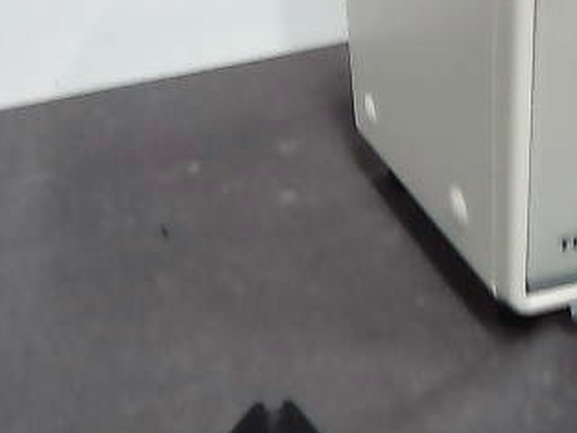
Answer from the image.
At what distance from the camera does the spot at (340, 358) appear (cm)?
About 36.9 cm from the camera.
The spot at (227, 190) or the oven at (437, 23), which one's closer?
It's the oven at (437, 23).
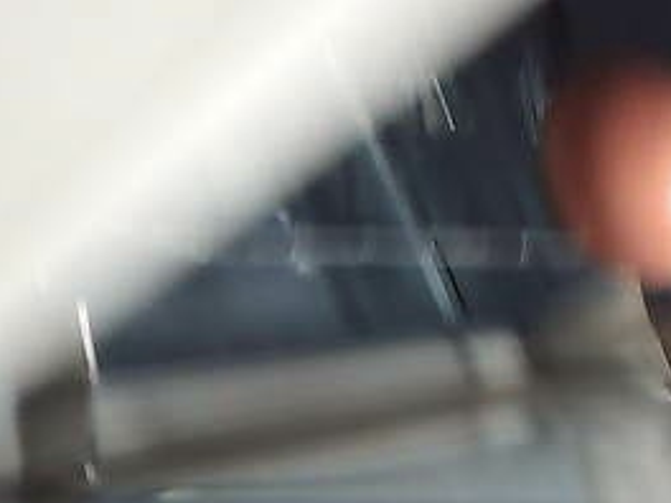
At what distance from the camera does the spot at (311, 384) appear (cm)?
About 35.2 cm from the camera.
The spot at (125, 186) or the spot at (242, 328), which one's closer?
It's the spot at (125, 186).
